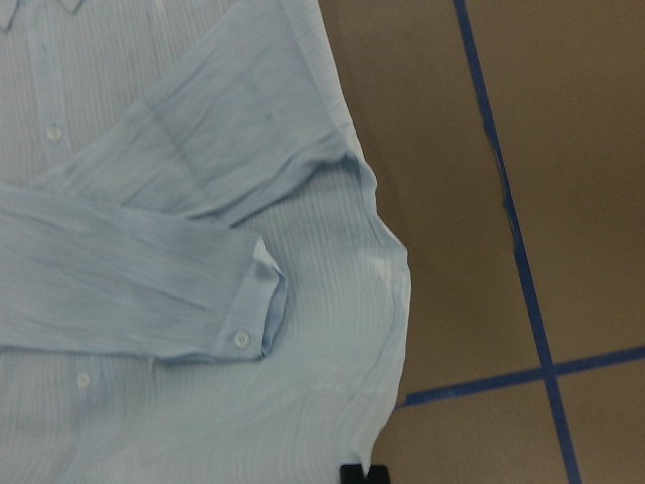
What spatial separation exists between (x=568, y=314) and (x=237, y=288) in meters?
0.273

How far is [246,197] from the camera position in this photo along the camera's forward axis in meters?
0.392

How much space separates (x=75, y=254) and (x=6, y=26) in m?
0.228

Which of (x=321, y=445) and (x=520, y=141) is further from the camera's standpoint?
(x=520, y=141)

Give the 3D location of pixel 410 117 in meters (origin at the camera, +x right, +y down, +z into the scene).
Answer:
(0.076, -0.108, 0.407)

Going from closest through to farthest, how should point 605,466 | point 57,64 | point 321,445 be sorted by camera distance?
point 321,445
point 605,466
point 57,64

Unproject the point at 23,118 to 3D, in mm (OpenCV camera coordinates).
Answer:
(-273, -111, 422)

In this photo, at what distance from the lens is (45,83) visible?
1.394 ft

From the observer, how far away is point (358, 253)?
36.8cm

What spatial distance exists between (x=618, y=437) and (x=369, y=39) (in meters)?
0.391

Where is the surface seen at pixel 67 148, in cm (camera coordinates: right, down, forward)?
(-22.8, -8.1, 41.3)

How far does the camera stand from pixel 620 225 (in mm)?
386

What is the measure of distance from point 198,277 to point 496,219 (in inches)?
10.06

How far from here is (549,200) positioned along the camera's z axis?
39.2 centimetres

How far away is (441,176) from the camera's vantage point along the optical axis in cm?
40.0

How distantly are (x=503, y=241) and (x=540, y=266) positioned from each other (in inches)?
1.43

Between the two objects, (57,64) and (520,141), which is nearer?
(520,141)

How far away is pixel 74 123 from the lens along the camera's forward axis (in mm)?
416

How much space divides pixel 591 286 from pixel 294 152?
268 millimetres

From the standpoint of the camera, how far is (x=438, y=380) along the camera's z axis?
1.256 ft

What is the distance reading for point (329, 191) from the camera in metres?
0.380

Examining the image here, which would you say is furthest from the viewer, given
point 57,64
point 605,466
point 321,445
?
point 57,64
